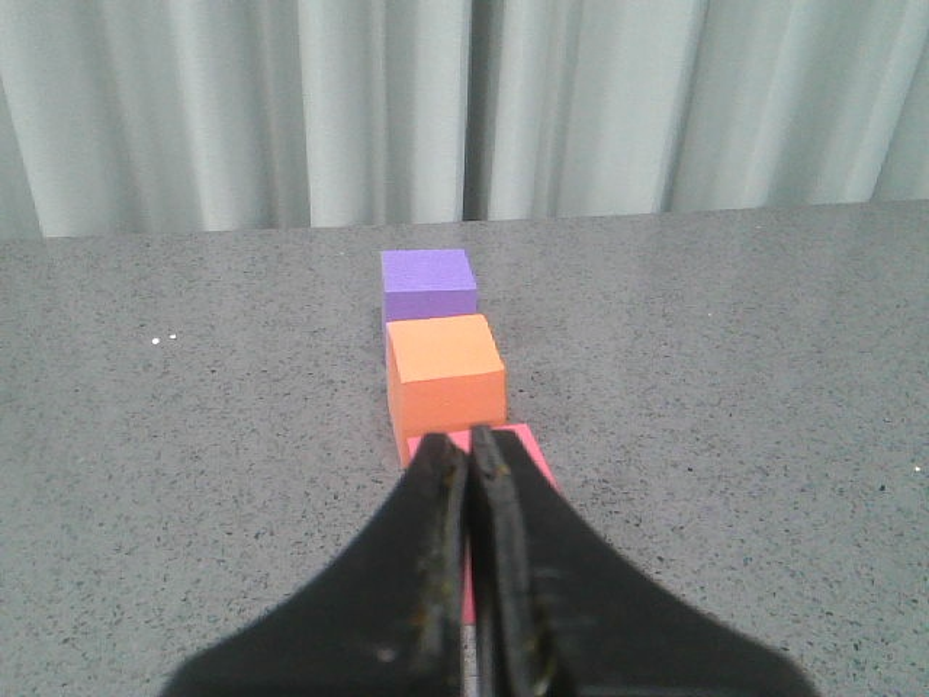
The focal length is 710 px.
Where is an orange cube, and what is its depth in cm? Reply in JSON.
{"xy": [446, 373], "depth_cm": 37.3}
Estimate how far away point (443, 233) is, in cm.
66.5
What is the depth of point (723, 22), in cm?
68.9
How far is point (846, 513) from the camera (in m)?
0.39
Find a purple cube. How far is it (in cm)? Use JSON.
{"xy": [427, 282], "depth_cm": 46.2}
